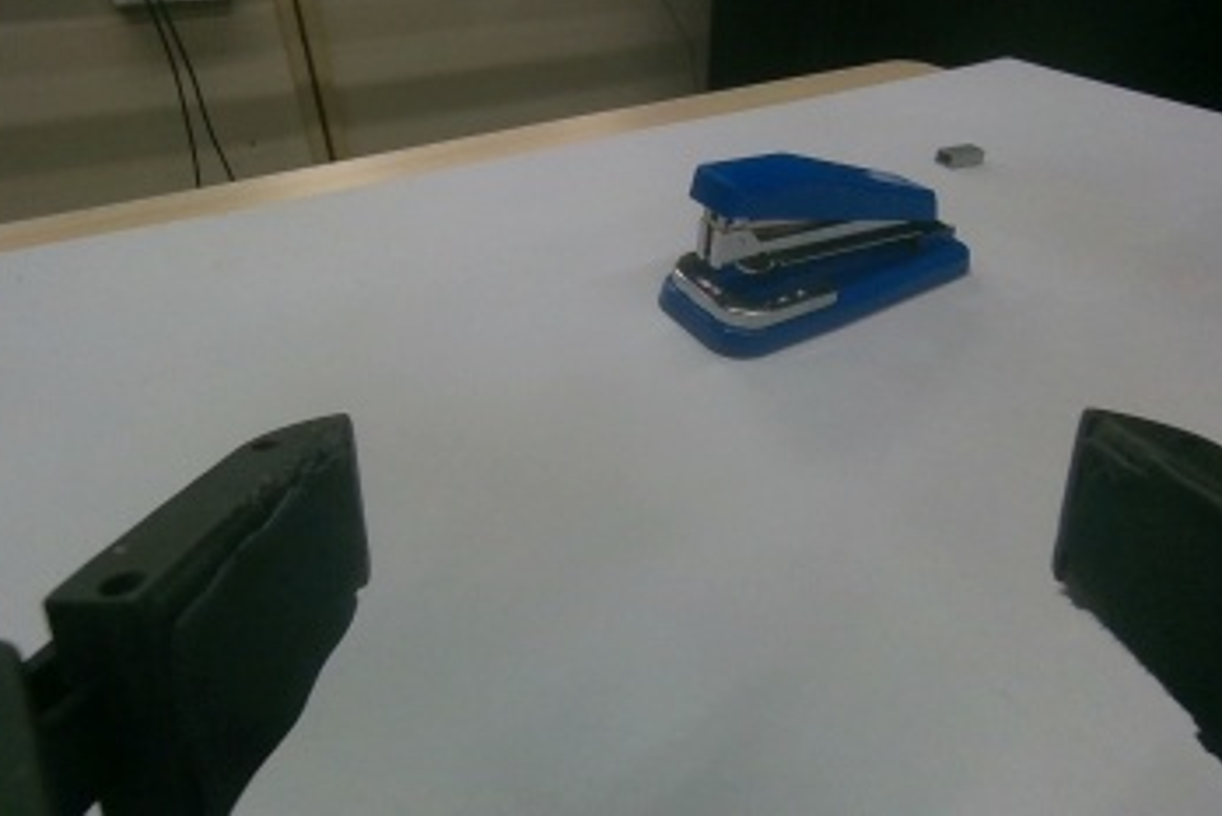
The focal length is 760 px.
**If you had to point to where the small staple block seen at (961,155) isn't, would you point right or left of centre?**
Left.

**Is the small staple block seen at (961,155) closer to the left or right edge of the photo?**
Right.

